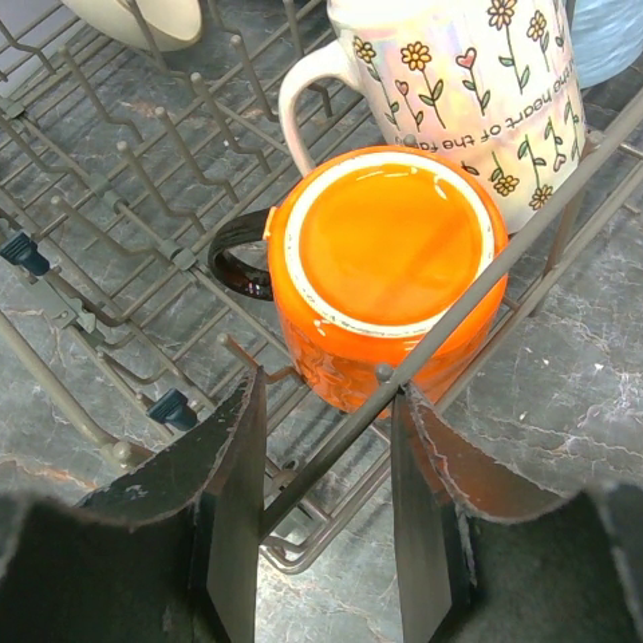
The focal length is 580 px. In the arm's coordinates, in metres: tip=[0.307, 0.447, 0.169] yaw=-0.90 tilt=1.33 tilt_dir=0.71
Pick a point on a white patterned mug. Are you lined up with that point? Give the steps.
White patterned mug: at (458, 66)
Spot straight below the gripper: (376, 488)
Error right in the image ≈ 0.046 m
Error up in the image ≈ 0.128 m
Image right, in the arm's axes = (cos(yaw), sin(yaw)) = (cos(-0.90), sin(-0.90)) = (0.622, -0.783)
Image up, in the arm's axes = (-sin(yaw), cos(yaw)) = (0.783, 0.622)
Move = error right * image right + error up * image up = 0.046 * (0.622, -0.783) + 0.128 * (0.783, 0.622) = (0.129, 0.044) m
Goal = tip + move = (0.307, 0.447) + (0.129, 0.044) = (0.436, 0.491) m
Length of the move = sqrt(0.129^2 + 0.044^2) = 0.136 m
Lined up (within 0.02 m)? 0.136 >= 0.02, so no
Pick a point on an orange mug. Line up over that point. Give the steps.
Orange mug: at (383, 235)
Spot straight below the gripper: (376, 488)
Error right in the image ≈ 0.015 m
Error up in the image ≈ 0.065 m
Image right, in the arm's axes = (cos(yaw), sin(yaw)) = (cos(-0.90), sin(-0.90)) = (0.622, -0.783)
Image up, in the arm's axes = (-sin(yaw), cos(yaw)) = (0.783, 0.622)
Move = error right * image right + error up * image up = 0.015 * (0.622, -0.783) + 0.065 * (0.783, 0.622) = (0.060, 0.029) m
Goal = tip + move = (0.307, 0.447) + (0.060, 0.029) = (0.367, 0.476) m
Length of the move = sqrt(0.060^2 + 0.029^2) = 0.067 m
Already lined up (within 0.02 m)? 0.067 >= 0.02, so no
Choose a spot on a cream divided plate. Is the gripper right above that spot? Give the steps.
Cream divided plate: at (174, 27)
Spot straight below the gripper: (376, 488)
Error right in the image ≈ -0.107 m
Error up in the image ≈ 0.260 m
Image right, in the arm's axes = (cos(yaw), sin(yaw)) = (cos(-0.90), sin(-0.90)) = (0.622, -0.783)
Image up, in the arm's axes = (-sin(yaw), cos(yaw)) = (0.783, 0.622)
Move = error right * image right + error up * image up = -0.107 * (0.622, -0.783) + 0.260 * (0.783, 0.622) = (0.137, 0.246) m
Goal = tip + move = (0.307, 0.447) + (0.137, 0.246) = (0.444, 0.693) m
Length of the move = sqrt(0.137^2 + 0.246^2) = 0.282 m
Lined up (within 0.02 m)? 0.282 >= 0.02, so no
